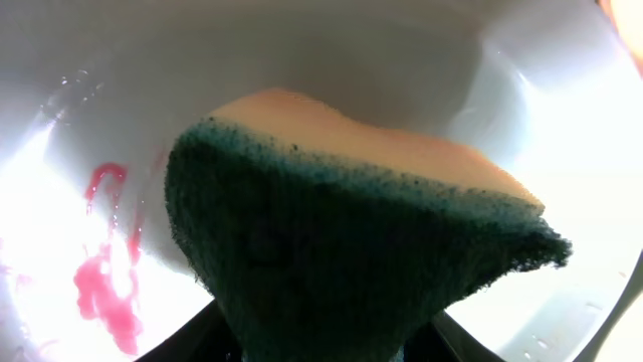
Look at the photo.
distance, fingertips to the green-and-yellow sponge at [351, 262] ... 4.3 cm
